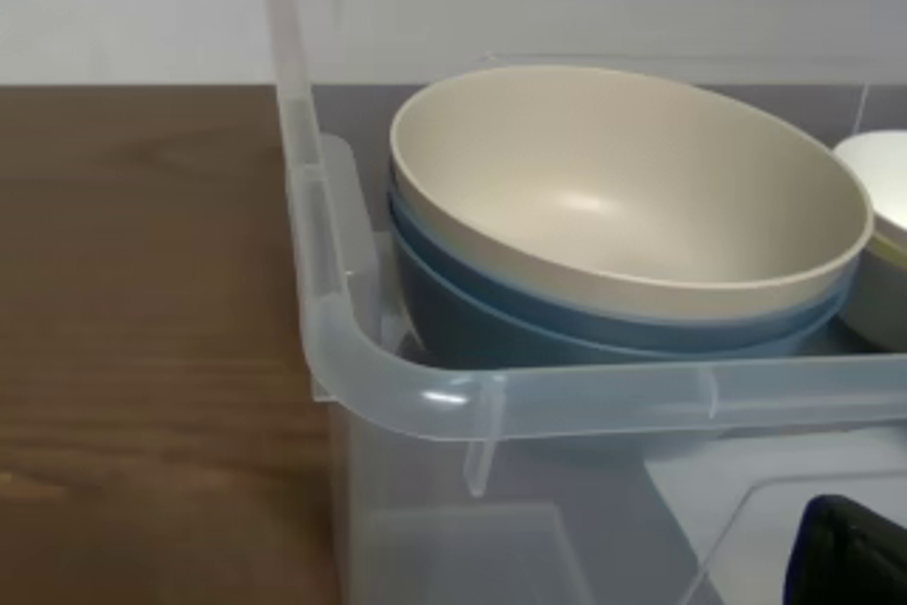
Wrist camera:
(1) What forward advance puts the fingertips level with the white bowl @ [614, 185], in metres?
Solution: 0.291
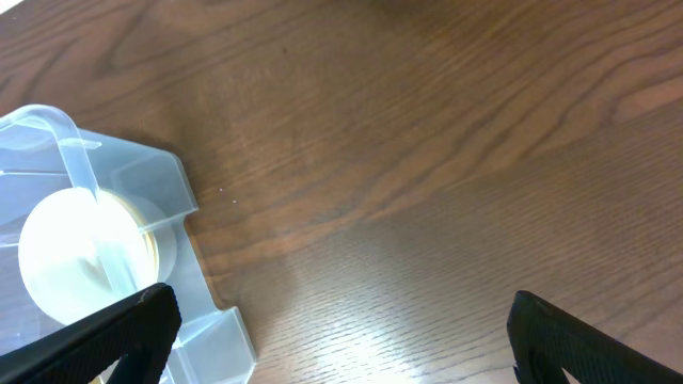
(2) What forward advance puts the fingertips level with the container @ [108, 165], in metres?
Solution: 0.177
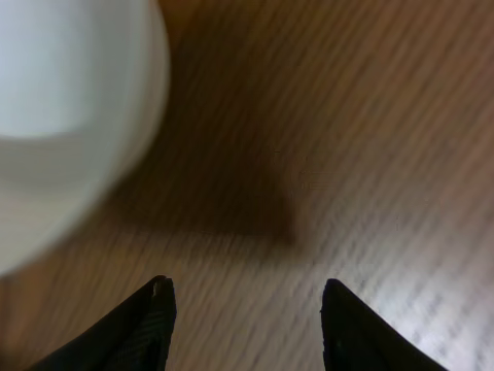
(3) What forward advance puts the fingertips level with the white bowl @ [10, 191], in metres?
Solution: 0.041
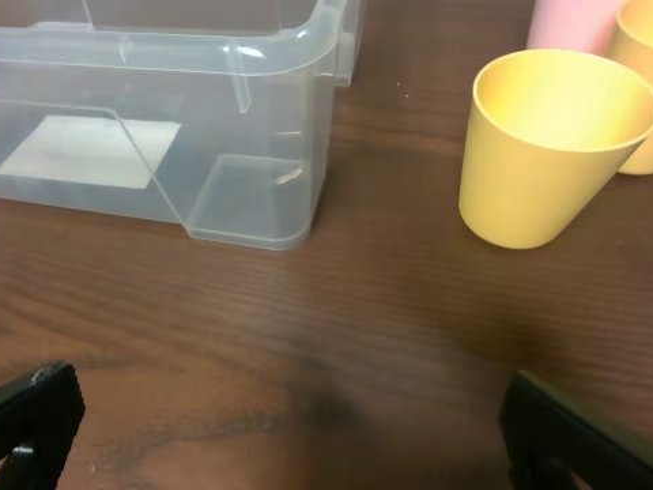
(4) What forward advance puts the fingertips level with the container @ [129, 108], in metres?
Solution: 0.121
